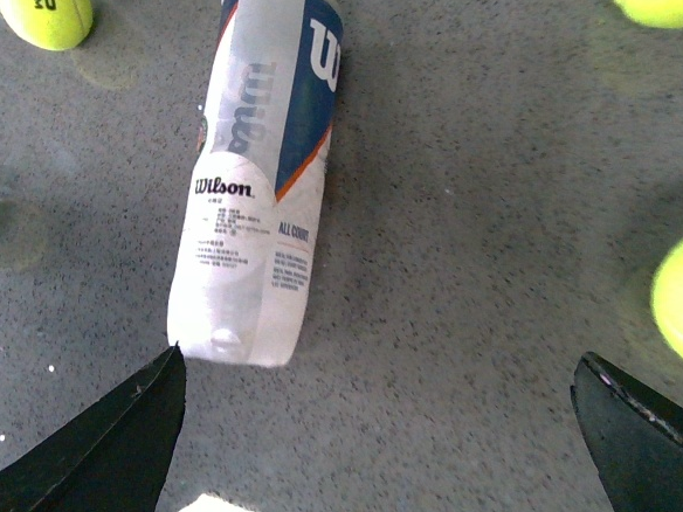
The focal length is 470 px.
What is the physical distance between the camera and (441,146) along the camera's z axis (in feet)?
0.924

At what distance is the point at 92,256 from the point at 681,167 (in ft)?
1.186

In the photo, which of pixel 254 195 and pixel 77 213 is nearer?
pixel 254 195

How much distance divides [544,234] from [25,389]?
0.350 meters

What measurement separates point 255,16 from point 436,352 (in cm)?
20.1

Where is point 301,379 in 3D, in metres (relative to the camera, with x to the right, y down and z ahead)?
(-0.024, 0.073, 0.274)

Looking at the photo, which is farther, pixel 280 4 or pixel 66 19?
pixel 66 19

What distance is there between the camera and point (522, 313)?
0.245m

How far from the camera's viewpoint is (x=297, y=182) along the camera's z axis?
230 millimetres

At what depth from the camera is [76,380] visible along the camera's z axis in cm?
30.1

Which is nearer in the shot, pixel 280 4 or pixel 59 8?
pixel 280 4

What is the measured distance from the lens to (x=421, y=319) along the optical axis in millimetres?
260

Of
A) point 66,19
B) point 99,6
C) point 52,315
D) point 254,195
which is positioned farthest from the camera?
point 99,6

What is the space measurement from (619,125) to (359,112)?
0.150 meters

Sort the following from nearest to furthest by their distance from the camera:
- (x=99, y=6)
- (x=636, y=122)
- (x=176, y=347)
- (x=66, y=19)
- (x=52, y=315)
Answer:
(x=176, y=347) < (x=636, y=122) < (x=52, y=315) < (x=66, y=19) < (x=99, y=6)

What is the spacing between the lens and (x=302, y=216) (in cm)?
23.1

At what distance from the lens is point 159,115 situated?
347 millimetres

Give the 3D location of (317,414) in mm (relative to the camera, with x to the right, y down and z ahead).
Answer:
(-14, 91, 266)

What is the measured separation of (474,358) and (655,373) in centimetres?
8.2

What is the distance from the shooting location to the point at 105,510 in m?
0.071

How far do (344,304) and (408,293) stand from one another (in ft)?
0.126

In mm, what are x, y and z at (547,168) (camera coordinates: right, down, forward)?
(114, -48, 258)

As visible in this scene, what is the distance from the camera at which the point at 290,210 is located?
227 mm
